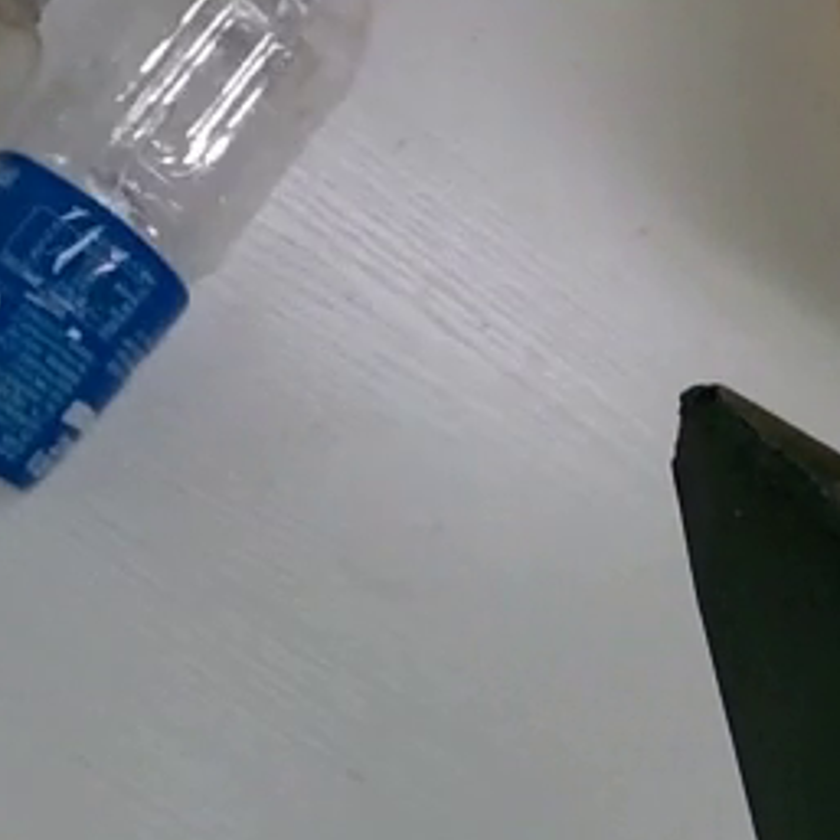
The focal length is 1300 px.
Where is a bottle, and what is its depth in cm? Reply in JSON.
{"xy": [14, 325], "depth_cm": 31.8}
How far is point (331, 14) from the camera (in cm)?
41.5
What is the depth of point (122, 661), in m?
0.373
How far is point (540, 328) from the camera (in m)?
0.422
